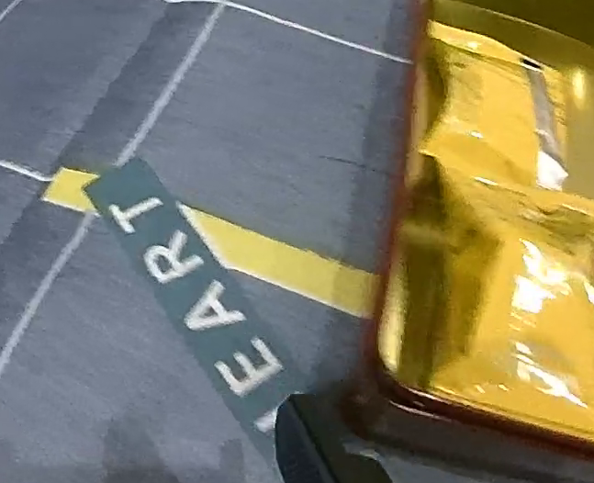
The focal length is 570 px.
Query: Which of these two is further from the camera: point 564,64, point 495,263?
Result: point 564,64
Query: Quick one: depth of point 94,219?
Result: 8.1 in
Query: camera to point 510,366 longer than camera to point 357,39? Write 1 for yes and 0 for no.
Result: 0
